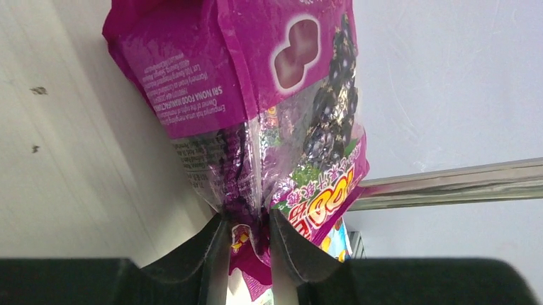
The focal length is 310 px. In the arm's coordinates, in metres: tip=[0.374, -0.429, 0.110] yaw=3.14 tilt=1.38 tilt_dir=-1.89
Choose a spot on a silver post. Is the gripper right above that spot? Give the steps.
Silver post: at (513, 180)
Where the gripper would land: (250, 211)
Offset right in the image ≈ 0.124 m
Offset up in the image ≈ 0.028 m
Image right, in the arm's axes = (cos(yaw), sin(yaw)) = (cos(3.14), sin(3.14)) = (-1.000, 0.002)
Image up, in the arm's axes = (-sin(yaw), cos(yaw)) = (-0.002, -1.000)
Move = offset right * image right + offset up * image up = 0.124 * (-1.000, 0.002) + 0.028 * (-0.002, -1.000) = (-0.124, -0.028) m
Target = tip + move = (0.374, -0.429) + (-0.124, -0.028) = (0.250, -0.457) m
Distance to move = sqrt((-0.124)^2 + (-0.028)^2) = 0.127 m
Lined up (within 0.02 m)? 0.127 >= 0.02, so no
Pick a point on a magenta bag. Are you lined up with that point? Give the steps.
Magenta bag: at (237, 66)
Where the gripper would land: (250, 211)
Offset right in the image ≈ -0.057 m
Offset up in the image ≈ 0.035 m
Image right, in the arm's axes = (cos(yaw), sin(yaw)) = (cos(3.14), sin(3.14)) = (-1.000, 0.002)
Image up, in the arm's axes = (-sin(yaw), cos(yaw)) = (-0.002, -1.000)
Move = offset right * image right + offset up * image up = -0.057 * (-1.000, 0.002) + 0.035 * (-0.002, -1.000) = (0.057, -0.035) m
Target = tip + move = (0.374, -0.429) + (0.057, -0.035) = (0.431, -0.464) m
Distance to move = sqrt(0.057^2 + (-0.035)^2) = 0.067 m
Lined up (within 0.02 m)? 0.067 >= 0.02, so no
